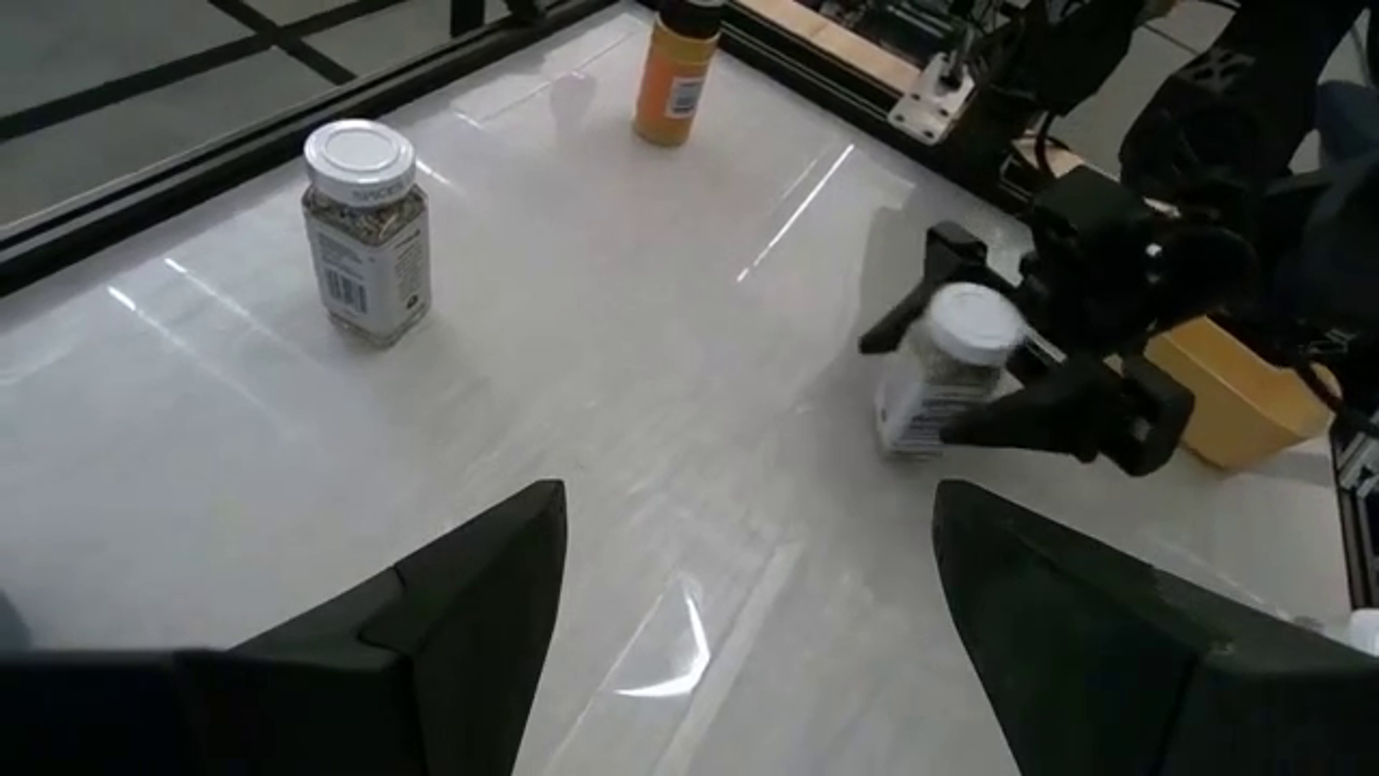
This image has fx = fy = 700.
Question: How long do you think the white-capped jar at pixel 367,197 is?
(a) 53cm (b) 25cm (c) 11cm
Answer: c

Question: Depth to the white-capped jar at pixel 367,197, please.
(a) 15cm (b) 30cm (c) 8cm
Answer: b

